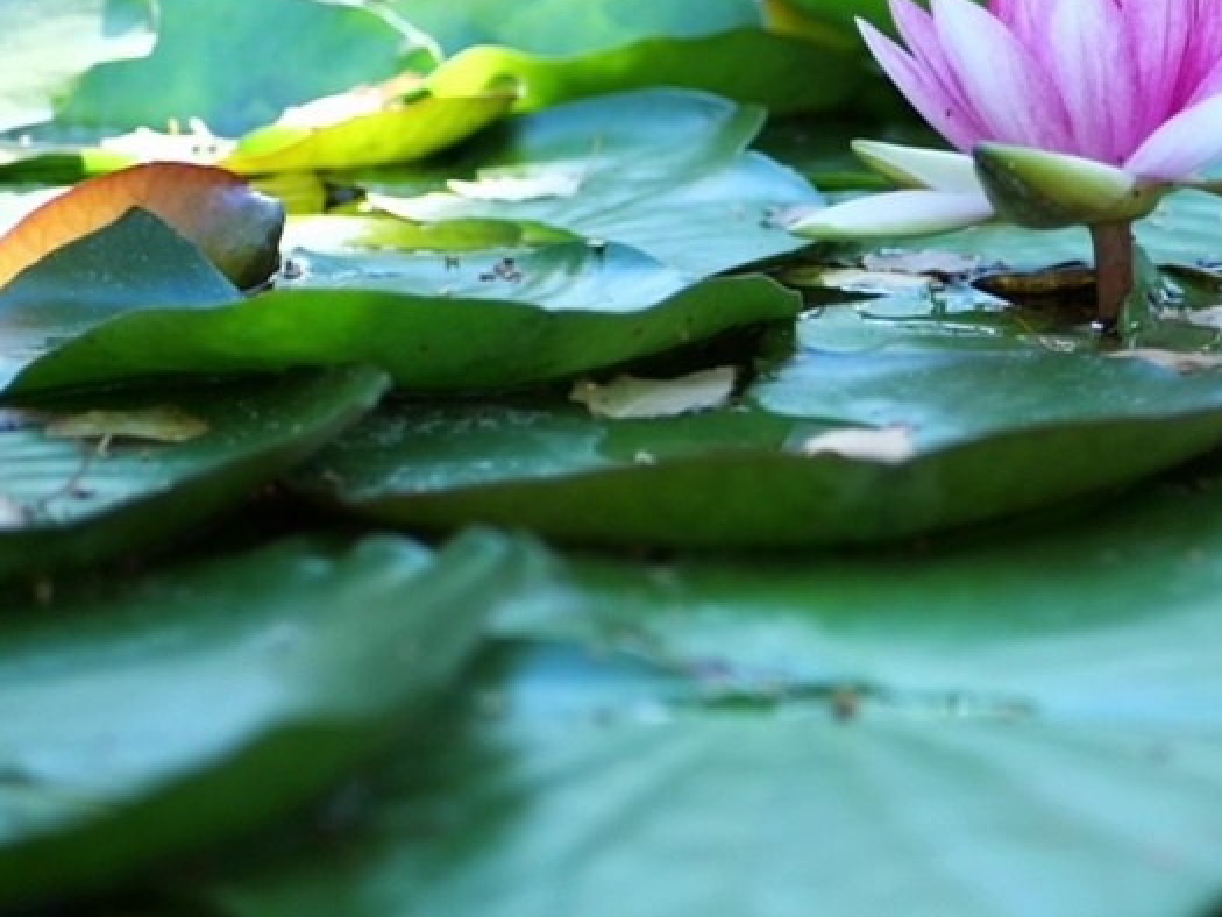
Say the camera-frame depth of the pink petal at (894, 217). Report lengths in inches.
31.0 in
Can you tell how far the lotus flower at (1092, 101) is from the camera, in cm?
78.8 cm
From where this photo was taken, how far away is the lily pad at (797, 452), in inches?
26.0 in
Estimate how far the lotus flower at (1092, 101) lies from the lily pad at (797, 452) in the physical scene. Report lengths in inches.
5.9 in
